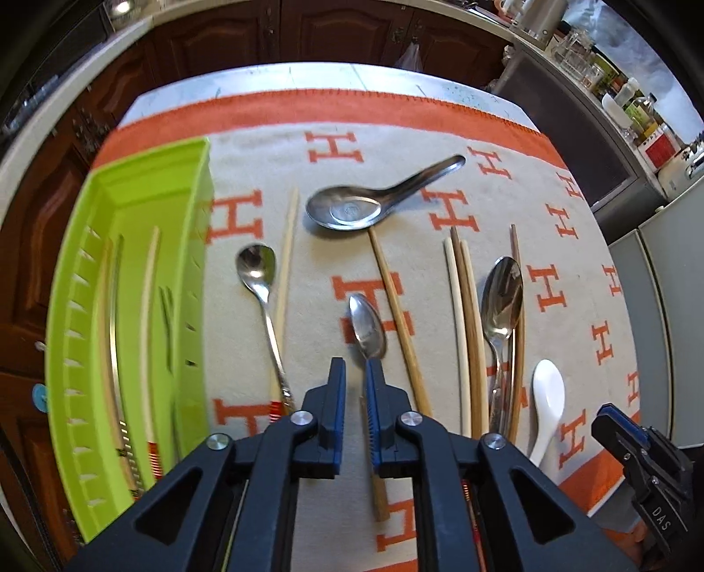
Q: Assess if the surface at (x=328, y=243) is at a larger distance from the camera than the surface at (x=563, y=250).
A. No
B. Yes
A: A. No
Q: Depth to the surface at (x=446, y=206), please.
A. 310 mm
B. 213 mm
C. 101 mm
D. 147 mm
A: B. 213 mm
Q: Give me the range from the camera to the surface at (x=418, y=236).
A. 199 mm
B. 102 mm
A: A. 199 mm
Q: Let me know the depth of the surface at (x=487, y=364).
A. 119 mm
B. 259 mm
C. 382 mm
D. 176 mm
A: D. 176 mm
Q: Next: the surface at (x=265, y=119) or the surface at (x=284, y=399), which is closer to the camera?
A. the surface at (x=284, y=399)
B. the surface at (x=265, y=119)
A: A. the surface at (x=284, y=399)
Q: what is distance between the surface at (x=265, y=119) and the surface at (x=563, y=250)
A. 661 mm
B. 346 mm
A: B. 346 mm
